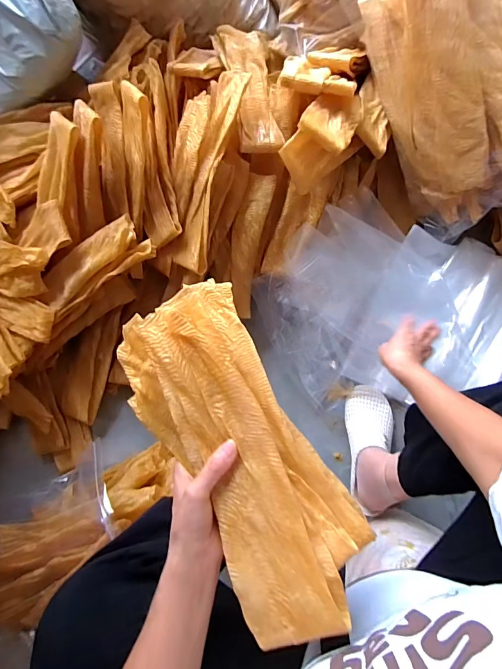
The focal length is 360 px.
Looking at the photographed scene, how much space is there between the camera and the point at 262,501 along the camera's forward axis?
0.341 m

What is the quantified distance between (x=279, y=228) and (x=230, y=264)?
0.367 ft

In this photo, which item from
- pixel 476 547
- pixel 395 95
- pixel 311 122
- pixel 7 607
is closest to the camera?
pixel 476 547

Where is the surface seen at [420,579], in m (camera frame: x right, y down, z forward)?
(0.186, 0.269, 0.398)

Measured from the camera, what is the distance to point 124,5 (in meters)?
0.660

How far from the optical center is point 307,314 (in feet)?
2.309

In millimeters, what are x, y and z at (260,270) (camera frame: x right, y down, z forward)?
(19, -121, 688)

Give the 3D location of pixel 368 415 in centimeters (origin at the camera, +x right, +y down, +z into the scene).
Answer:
(23.1, 15.8, 71.0)

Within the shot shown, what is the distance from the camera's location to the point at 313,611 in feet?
1.020

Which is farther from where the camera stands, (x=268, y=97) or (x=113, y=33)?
(x=113, y=33)

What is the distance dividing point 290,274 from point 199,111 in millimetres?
306

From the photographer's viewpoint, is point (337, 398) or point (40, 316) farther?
point (337, 398)

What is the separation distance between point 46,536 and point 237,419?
1.933 feet

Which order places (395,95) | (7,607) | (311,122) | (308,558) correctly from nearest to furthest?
(308,558) < (311,122) < (395,95) < (7,607)

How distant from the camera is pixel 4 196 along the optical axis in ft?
2.133

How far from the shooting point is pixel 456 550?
1.517ft

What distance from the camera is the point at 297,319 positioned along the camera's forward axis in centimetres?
70.6

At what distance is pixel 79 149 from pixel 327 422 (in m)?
0.685

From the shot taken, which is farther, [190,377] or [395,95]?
[395,95]

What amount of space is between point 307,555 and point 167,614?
0.133 meters

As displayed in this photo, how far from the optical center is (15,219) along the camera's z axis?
0.668 metres

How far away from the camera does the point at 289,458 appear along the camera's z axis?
14.33 inches

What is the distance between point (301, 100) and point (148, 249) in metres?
0.371
